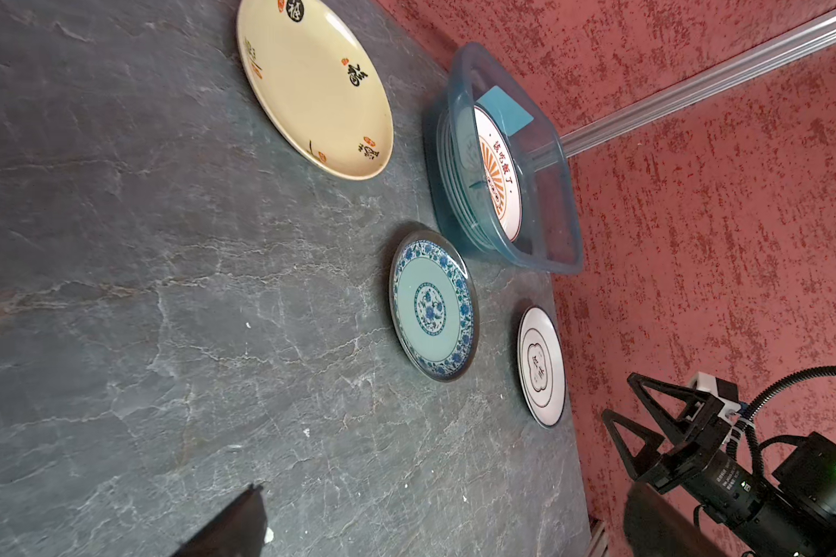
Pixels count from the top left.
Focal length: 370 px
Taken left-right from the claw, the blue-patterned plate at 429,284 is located 1.4 centimeters to the left.
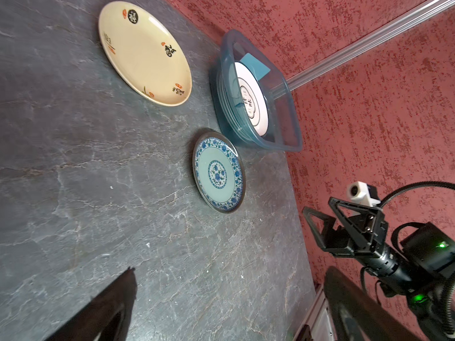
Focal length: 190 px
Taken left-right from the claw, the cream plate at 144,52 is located 13.5 centimeters to the left.
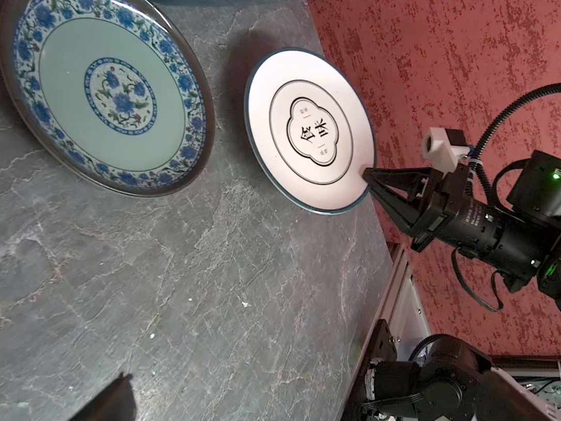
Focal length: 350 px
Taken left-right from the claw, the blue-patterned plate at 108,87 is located 13.8 centimeters to the left.
